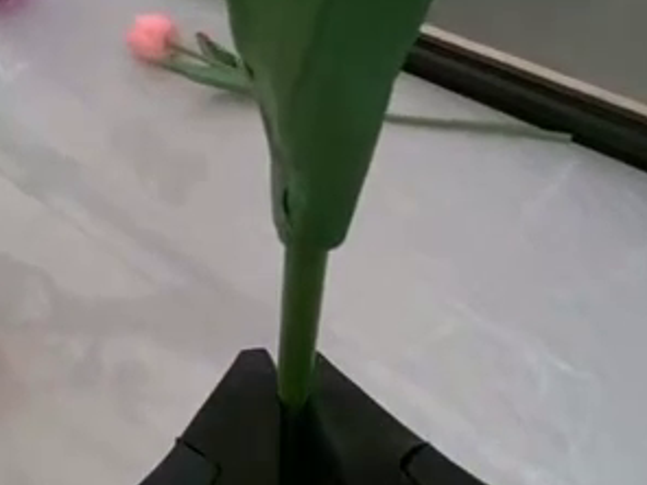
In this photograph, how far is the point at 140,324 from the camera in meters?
0.420

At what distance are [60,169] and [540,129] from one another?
33.0 centimetres

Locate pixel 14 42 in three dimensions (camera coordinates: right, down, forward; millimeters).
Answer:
(-277, -180, 603)

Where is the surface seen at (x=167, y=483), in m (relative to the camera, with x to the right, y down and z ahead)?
(-0.014, 0.022, 0.063)

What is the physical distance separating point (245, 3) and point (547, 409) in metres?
0.327

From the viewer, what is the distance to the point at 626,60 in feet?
5.441

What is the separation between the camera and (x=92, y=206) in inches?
18.89

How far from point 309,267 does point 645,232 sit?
36.6cm

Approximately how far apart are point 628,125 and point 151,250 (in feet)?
0.960

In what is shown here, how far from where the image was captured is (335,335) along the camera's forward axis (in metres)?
0.400

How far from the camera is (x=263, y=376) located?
92 mm

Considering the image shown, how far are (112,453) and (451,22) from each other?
1637 millimetres

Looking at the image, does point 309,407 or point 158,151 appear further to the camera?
point 158,151

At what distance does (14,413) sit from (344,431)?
1.242ft

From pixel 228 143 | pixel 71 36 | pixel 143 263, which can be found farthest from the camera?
pixel 71 36

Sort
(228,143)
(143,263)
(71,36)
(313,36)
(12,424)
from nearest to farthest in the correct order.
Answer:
(313,36)
(12,424)
(143,263)
(228,143)
(71,36)

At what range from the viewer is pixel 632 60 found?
1.654 meters

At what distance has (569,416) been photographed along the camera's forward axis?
0.360 metres

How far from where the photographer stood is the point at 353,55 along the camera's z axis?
7.5 centimetres

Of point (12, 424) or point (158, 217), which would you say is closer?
point (12, 424)

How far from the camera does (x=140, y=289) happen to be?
0.435 meters

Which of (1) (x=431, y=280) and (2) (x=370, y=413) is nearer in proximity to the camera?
(2) (x=370, y=413)

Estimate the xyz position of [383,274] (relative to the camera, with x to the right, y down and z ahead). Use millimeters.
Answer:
(33, 19, 418)
